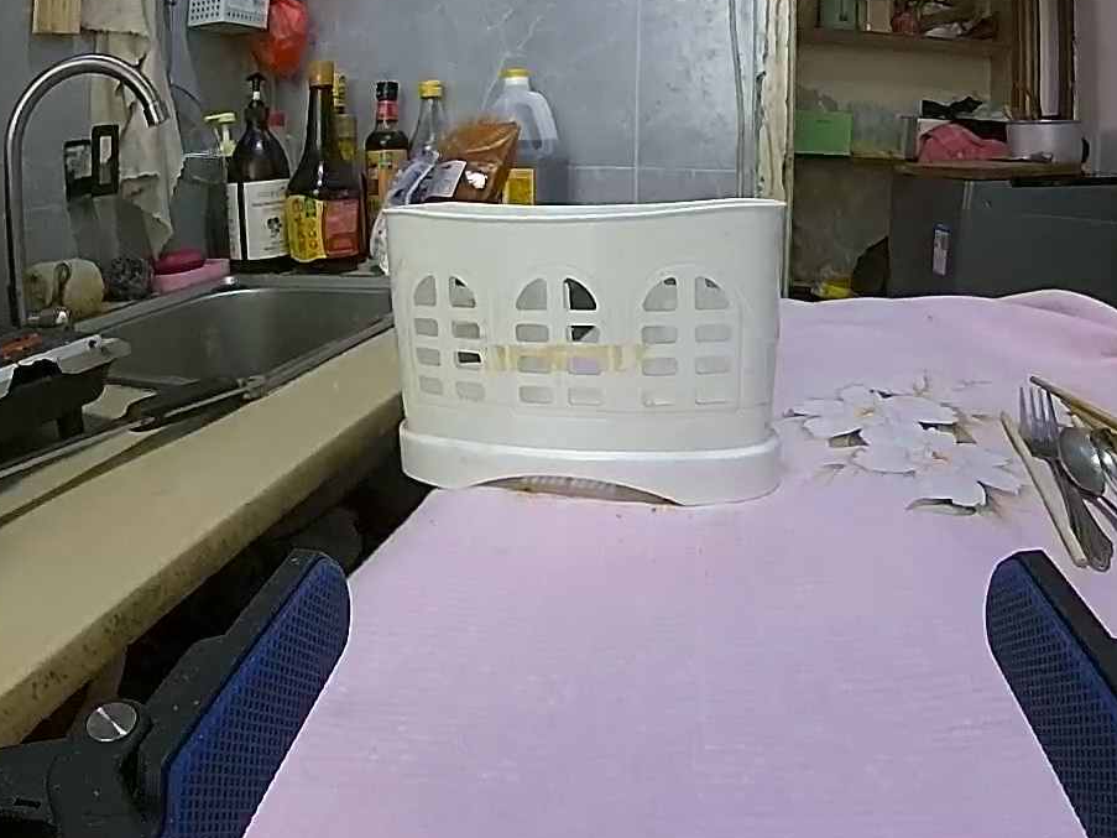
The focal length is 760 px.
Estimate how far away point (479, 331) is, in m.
0.326
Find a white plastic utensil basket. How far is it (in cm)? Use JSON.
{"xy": [569, 341], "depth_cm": 32.0}
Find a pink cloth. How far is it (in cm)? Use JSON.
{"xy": [638, 805], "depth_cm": 16.1}
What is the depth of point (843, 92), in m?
2.201
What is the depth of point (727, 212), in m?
0.308
